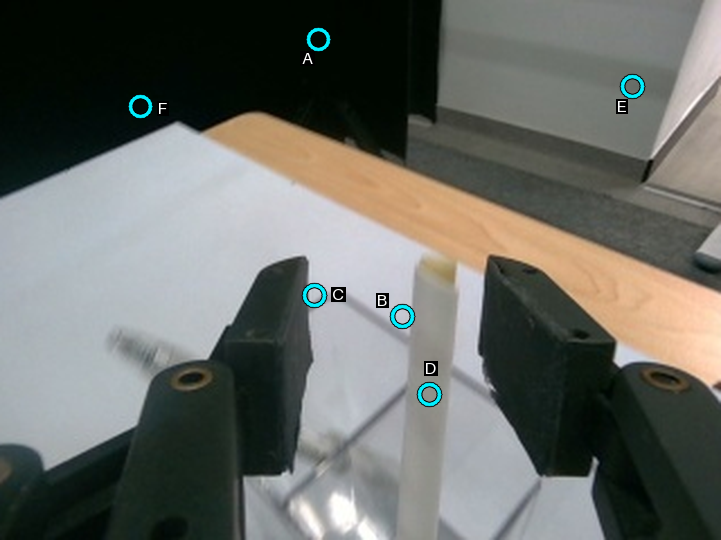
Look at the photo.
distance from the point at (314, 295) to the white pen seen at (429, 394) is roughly nineteen centimetres
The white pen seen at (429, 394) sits fourteen centimetres from the camera.
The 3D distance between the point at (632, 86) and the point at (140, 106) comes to one hundred twenty-eight centimetres.
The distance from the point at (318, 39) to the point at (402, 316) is one hundred twenty centimetres.
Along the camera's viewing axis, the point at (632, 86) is one hundred thirty-eight centimetres out.
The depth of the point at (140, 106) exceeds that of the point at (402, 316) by sixty-two centimetres.
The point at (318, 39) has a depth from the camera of one hundred thirty centimetres.
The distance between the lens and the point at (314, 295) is thirty-two centimetres.
